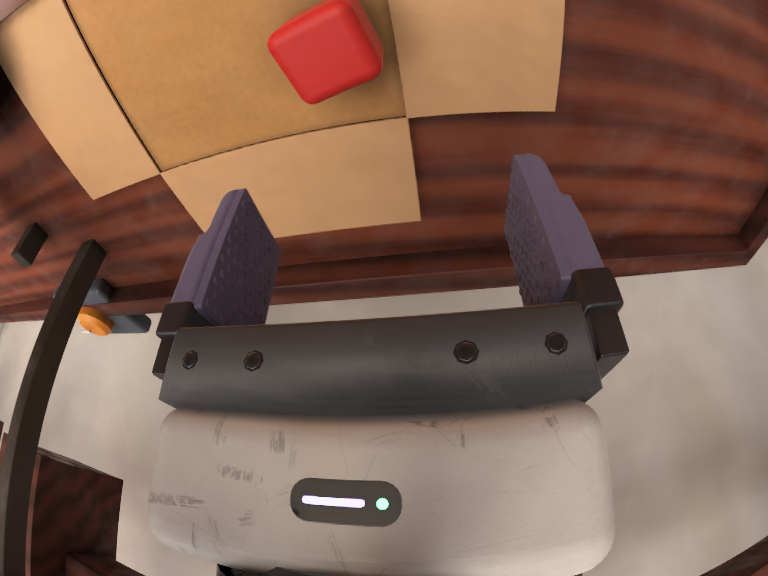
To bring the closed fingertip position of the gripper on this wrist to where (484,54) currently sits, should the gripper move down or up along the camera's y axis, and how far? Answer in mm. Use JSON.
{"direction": "up", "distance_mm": 118}

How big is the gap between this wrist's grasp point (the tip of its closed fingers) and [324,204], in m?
0.18

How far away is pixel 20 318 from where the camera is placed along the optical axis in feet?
1.57

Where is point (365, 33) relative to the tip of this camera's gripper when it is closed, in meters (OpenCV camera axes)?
(-0.008, -0.097, 0.015)

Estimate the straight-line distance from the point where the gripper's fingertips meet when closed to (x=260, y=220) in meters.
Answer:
0.05

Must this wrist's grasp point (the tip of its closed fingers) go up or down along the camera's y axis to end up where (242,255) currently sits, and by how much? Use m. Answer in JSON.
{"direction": "down", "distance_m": 0.019}

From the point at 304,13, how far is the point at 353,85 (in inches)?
1.96

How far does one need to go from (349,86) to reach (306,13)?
0.155 ft

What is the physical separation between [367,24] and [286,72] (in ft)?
0.17

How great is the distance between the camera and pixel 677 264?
1.020ft

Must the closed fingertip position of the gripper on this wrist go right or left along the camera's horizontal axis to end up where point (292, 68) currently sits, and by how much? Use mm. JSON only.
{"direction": "left", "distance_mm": 47}

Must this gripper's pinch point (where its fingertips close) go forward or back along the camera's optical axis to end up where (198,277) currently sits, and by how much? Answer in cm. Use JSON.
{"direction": "back", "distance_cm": 3.3}

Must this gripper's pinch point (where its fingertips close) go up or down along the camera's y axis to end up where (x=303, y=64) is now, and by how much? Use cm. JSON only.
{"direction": "up", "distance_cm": 8.4}

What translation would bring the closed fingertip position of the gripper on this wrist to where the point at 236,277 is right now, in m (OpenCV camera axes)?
(-0.048, 0.027, -0.018)

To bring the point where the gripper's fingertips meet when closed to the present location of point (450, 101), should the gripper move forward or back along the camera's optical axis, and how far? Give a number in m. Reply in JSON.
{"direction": "forward", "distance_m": 0.085}

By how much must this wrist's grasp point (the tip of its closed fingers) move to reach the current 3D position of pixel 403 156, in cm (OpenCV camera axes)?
(1.6, -7.0, 12.7)

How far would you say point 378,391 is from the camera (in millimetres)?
61

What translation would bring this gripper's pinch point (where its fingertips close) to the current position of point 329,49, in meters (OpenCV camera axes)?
(-0.026, -0.088, 0.017)

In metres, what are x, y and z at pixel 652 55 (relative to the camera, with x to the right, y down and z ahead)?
(0.196, -0.169, 0.160)

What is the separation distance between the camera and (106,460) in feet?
2.01
